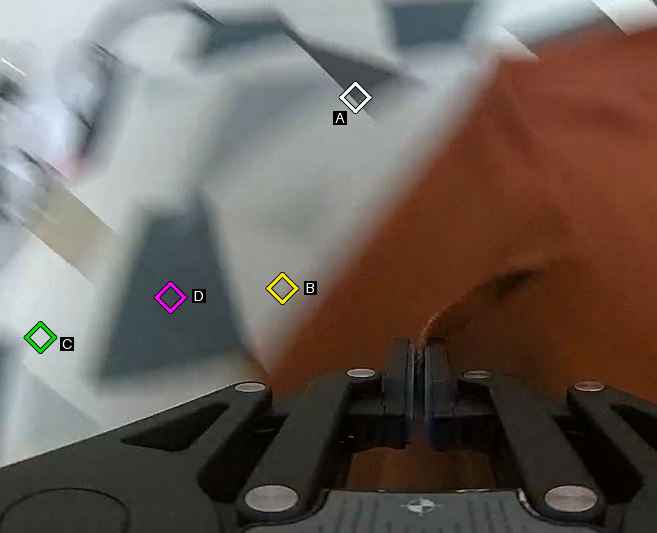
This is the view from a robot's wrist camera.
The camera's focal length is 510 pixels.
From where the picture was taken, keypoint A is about 0.35 meters away.
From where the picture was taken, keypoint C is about 0.29 meters away.
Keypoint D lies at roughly 0.28 meters from the camera.
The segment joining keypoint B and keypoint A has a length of 0.16 meters.
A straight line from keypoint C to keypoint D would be 0.10 meters long.
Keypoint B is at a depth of 0.27 meters.
